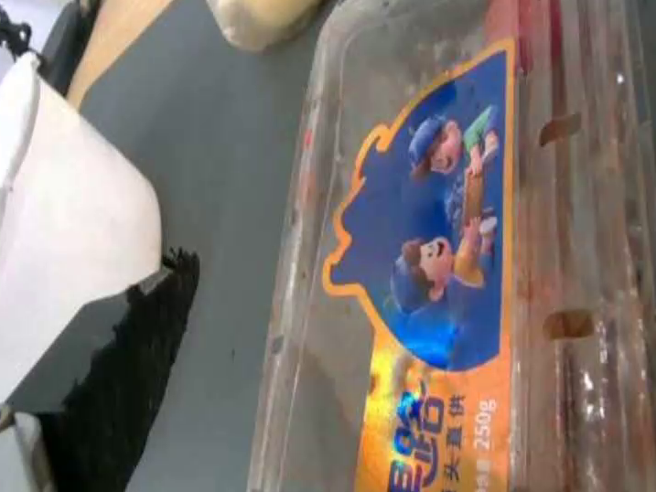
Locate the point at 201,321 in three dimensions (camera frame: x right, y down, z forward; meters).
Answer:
(-0.062, 0.028, 0.221)

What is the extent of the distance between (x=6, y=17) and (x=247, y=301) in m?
0.656

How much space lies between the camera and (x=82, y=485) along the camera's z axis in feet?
0.235

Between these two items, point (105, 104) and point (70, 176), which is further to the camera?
point (105, 104)

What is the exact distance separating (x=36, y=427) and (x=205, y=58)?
0.274 m

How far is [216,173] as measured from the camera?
25.3 centimetres

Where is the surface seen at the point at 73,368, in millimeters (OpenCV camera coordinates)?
(-44, 16, 77)

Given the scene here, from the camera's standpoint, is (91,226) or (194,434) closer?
(194,434)

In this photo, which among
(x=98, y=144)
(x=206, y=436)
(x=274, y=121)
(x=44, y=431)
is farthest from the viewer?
(x=98, y=144)

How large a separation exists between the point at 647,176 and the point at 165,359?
124 millimetres

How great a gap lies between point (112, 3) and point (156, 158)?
366 mm

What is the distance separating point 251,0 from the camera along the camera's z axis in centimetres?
22.3

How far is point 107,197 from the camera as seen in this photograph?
0.259 meters

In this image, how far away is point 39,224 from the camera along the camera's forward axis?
0.718 ft

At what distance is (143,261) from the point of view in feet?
0.881

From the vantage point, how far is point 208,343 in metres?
0.212

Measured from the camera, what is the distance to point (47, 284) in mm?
221

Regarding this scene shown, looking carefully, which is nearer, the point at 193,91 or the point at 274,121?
the point at 274,121

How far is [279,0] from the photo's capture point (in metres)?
0.219

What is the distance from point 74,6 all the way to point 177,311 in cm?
70.6

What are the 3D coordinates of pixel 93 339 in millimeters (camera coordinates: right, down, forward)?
(-43, 13, 83)

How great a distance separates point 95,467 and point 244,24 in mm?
193

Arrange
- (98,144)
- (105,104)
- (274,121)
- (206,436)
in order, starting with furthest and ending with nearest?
(105,104) → (98,144) → (274,121) → (206,436)
